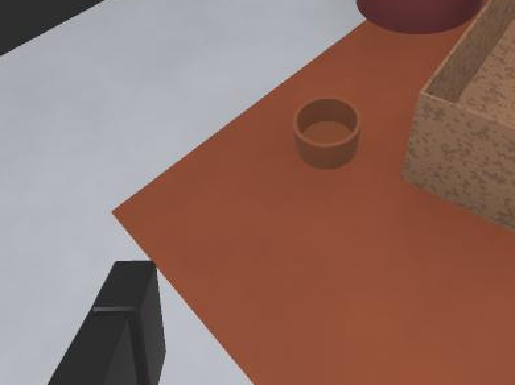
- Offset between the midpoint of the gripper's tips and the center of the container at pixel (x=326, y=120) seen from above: 14.0cm
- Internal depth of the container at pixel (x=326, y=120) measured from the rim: 1.9cm
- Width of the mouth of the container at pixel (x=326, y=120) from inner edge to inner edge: 3.4cm
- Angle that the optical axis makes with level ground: 56°
